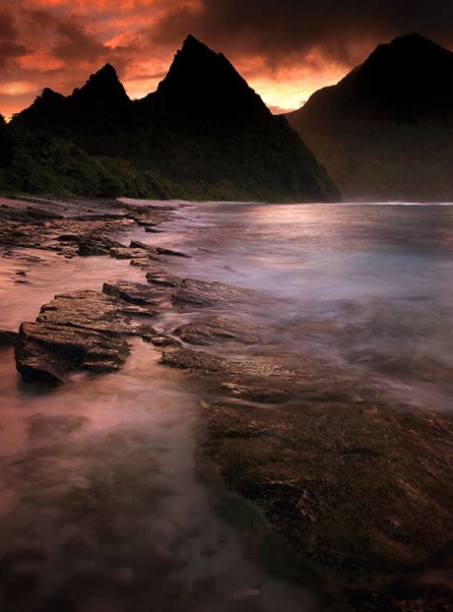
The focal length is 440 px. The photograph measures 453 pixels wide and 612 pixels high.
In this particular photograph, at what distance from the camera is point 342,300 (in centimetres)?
744

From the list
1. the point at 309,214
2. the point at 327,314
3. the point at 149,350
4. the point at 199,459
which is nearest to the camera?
the point at 199,459

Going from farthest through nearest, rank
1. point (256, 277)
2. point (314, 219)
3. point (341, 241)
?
1. point (314, 219)
2. point (341, 241)
3. point (256, 277)

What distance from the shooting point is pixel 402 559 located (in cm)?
170

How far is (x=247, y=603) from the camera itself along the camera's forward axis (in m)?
1.60

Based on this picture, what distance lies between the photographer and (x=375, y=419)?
2.70m

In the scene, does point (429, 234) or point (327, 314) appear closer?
point (327, 314)

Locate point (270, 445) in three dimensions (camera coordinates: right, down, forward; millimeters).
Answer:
(240, 764, 2388)

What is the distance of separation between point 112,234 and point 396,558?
14429mm

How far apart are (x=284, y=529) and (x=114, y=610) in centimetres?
72

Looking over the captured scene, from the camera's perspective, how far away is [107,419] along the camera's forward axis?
283 cm

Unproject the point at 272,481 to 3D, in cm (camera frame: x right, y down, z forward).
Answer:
(22, 84, 209)

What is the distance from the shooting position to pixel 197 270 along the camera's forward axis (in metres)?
9.95

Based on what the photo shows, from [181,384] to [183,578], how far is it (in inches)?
68.3

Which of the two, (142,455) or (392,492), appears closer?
(392,492)

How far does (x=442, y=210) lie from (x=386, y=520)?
6362 centimetres

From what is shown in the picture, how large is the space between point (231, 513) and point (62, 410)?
1.44 metres

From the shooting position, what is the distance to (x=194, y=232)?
20.1 metres

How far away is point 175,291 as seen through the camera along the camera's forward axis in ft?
19.9

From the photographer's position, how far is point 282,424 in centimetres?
264

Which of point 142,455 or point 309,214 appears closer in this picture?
point 142,455

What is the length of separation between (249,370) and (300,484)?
5.28 ft

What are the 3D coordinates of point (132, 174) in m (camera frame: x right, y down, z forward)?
(-10.69, -14.95, 49.68)
